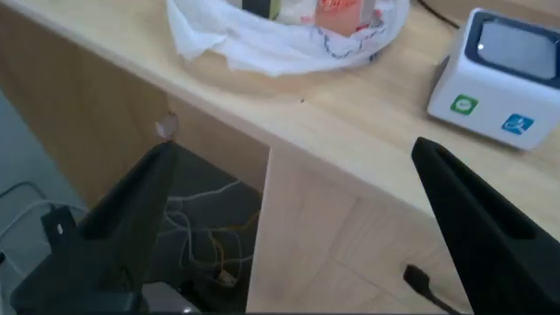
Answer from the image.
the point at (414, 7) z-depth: 443 millimetres
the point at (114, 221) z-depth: 81 millimetres
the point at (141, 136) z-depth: 1220 millimetres
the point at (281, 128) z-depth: 275 millimetres
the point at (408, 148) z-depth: 273 millimetres
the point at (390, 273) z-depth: 346 millimetres
